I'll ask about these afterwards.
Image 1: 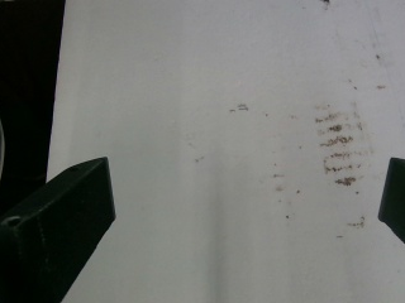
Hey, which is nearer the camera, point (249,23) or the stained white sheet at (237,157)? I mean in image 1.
the stained white sheet at (237,157)

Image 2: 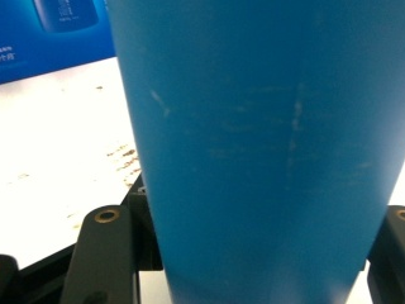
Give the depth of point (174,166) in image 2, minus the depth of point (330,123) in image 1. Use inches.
-7.0 inches

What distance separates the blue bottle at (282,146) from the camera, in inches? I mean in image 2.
1.6 inches

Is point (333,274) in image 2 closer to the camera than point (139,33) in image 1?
yep

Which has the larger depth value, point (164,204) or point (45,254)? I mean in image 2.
point (45,254)

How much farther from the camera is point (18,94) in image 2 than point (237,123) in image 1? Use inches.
3.6 inches

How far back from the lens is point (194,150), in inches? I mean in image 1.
8.9 inches

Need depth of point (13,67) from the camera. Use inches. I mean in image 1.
14.5 inches

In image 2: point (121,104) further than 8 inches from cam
yep

